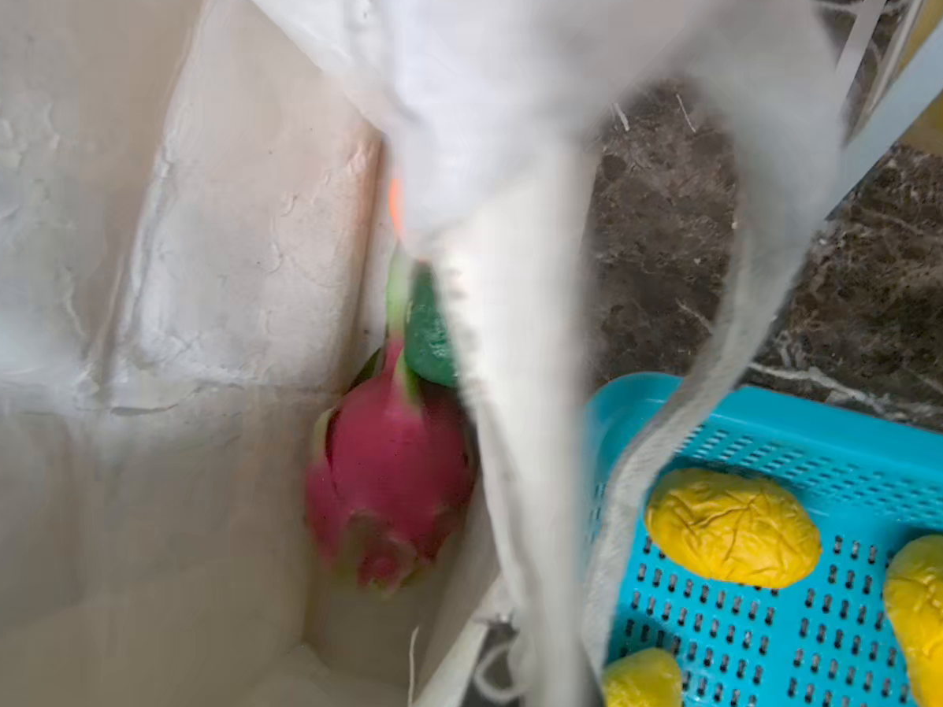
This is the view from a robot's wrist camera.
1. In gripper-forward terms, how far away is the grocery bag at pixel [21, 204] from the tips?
11.0 centimetres.
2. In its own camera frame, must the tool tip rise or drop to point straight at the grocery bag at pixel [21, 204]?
Up.
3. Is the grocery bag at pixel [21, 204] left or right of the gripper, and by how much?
16.1 centimetres left.
